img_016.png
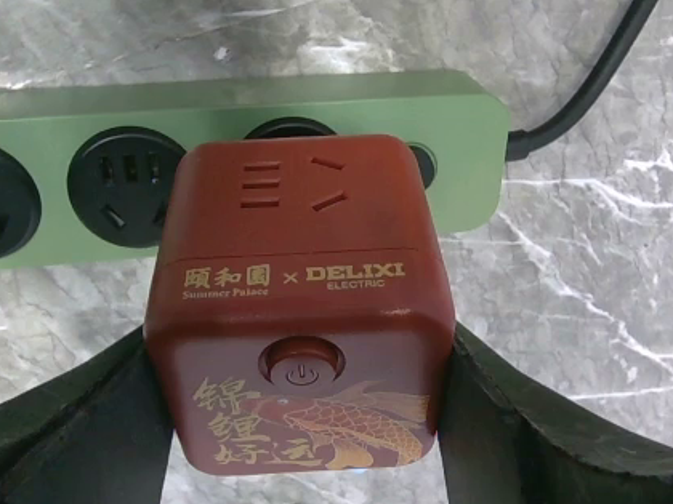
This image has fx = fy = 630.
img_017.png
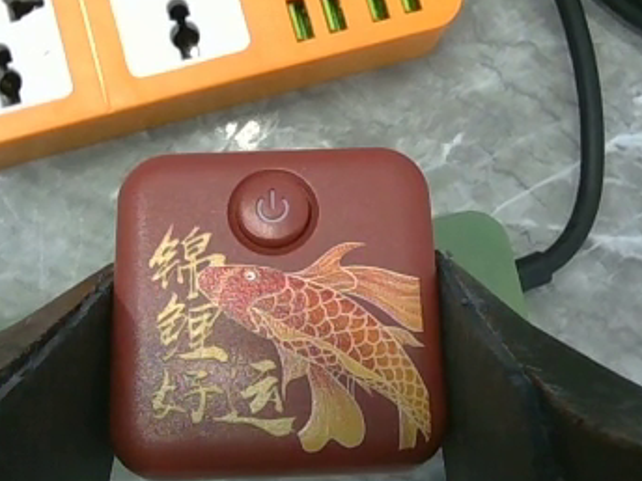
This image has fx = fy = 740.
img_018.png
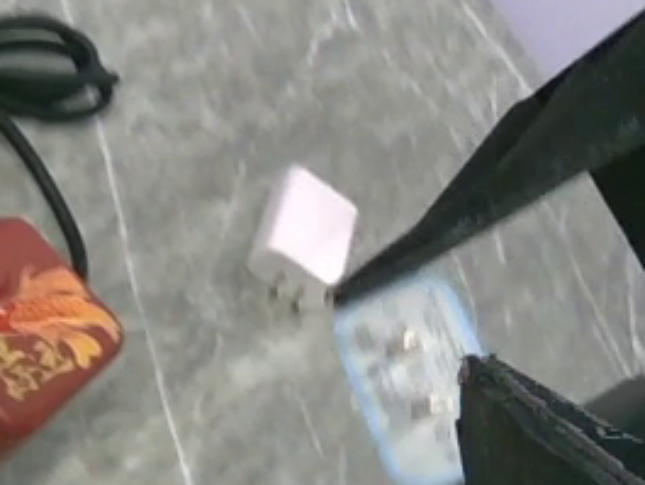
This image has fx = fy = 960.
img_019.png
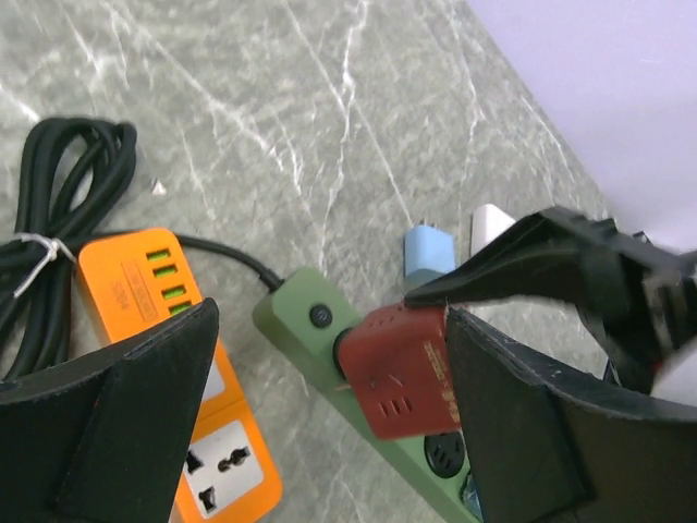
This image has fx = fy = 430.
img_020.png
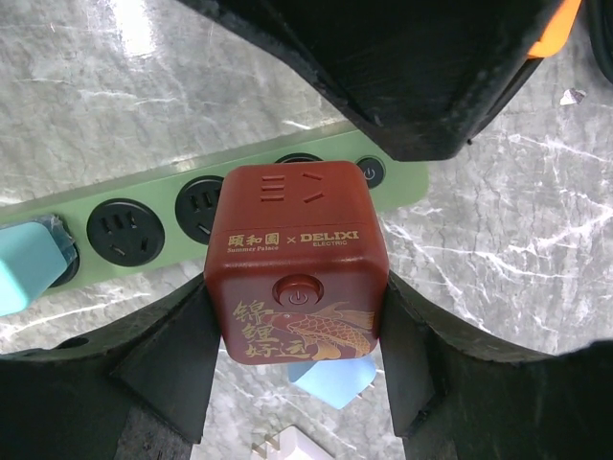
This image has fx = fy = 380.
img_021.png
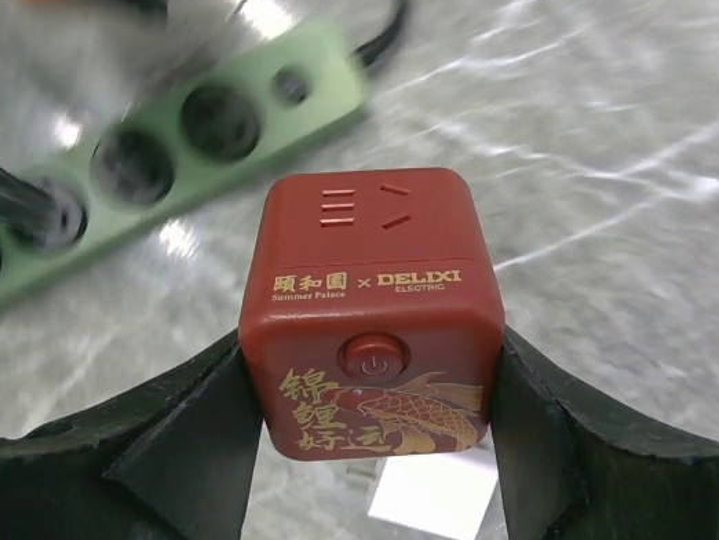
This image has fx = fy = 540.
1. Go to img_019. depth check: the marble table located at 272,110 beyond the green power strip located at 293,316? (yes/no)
Yes.
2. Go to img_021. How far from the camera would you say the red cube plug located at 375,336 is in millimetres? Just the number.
111
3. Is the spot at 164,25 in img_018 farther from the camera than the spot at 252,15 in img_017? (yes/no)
Yes.
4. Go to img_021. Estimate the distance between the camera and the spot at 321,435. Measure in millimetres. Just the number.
134
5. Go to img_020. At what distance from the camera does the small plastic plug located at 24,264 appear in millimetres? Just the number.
148
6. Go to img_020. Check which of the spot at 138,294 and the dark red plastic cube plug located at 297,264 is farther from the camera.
spot at 138,294
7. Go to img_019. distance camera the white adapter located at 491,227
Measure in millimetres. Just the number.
423
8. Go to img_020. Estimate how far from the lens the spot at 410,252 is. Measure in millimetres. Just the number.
244
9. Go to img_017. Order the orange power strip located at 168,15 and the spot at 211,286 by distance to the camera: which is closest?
spot at 211,286
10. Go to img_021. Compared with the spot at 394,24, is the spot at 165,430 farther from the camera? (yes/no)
No.
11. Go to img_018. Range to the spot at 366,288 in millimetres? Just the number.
198
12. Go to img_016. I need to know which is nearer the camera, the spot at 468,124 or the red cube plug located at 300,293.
red cube plug located at 300,293
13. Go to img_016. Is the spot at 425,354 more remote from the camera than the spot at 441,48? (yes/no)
No.
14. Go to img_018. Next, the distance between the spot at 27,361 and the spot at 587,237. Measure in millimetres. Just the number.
510
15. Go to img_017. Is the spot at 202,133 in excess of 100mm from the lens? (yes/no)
Yes.
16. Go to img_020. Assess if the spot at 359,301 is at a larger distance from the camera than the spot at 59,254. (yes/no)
No.
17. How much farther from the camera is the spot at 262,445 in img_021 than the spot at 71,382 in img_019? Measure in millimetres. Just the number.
218
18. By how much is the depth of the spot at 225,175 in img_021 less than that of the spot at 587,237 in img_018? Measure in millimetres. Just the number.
445
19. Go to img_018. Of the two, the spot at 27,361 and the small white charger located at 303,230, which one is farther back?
small white charger located at 303,230
